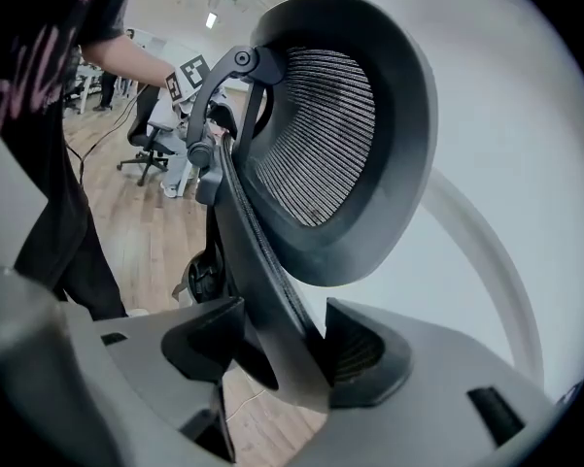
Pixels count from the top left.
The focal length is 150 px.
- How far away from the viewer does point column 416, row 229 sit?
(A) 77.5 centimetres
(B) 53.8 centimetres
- (A)
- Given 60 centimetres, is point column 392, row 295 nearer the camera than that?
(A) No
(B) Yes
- (A)
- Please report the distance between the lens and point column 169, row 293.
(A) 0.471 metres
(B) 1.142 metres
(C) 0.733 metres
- (C)
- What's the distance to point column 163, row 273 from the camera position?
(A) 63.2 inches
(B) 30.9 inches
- (B)
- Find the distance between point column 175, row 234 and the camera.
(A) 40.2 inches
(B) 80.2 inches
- (A)
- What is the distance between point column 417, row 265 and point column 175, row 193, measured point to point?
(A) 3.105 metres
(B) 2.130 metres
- (B)
